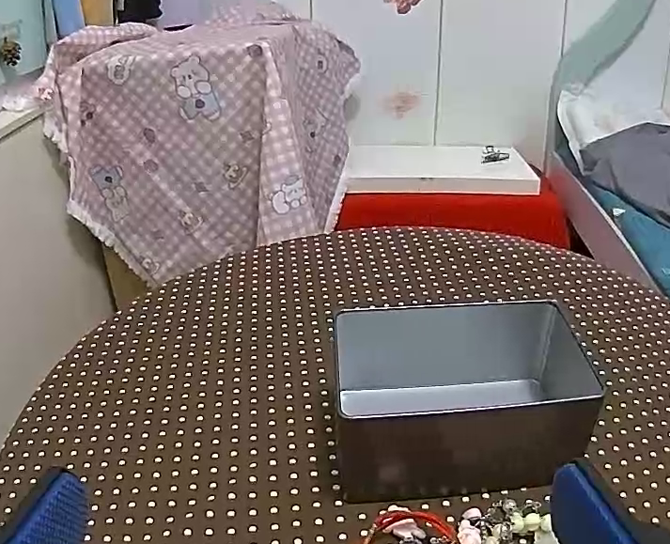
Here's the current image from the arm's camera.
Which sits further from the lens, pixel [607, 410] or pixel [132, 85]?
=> pixel [132, 85]
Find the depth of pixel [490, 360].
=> ~14.8 in
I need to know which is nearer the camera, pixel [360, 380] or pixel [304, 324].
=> pixel [360, 380]
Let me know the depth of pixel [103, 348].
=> ~17.1 in
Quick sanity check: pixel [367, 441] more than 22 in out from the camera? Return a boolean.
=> false
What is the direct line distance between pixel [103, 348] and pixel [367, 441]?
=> ~10.0 in
